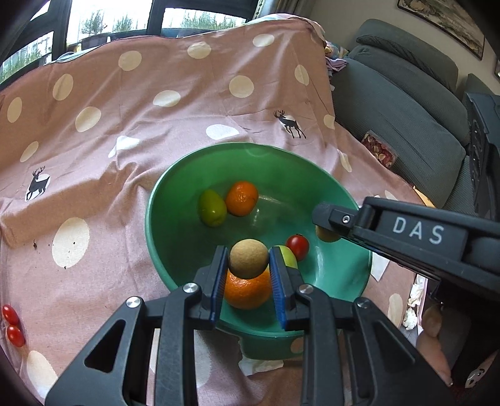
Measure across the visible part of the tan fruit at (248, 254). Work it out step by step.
Real size ≈ 2.5 cm
Endpoints: (248, 239), (248, 279)
Size in pixels = 279 − 239 = 40 px
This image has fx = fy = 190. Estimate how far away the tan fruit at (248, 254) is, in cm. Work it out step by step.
Distance = focal length × real size / size in pixels = 190 × 2.5 / 40 = 11.9 cm
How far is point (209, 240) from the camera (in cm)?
20.9
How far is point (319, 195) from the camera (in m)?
0.229
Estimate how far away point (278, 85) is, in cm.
45.2
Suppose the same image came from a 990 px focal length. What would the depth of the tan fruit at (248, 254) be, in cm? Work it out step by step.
Distance = focal length × real size / size in pixels = 990 × 2.5 / 40 = 61.9 cm
